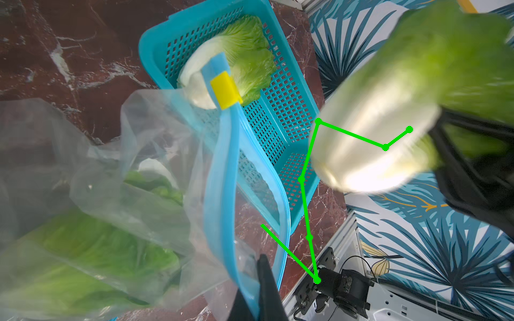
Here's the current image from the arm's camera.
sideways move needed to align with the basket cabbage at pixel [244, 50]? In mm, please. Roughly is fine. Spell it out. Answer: left by twenty-one millimetres
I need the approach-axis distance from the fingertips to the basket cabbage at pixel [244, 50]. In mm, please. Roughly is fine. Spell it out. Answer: two hundred ninety-one millimetres
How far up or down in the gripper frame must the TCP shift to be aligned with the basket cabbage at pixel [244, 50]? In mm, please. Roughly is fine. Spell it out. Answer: up by one hundred six millimetres
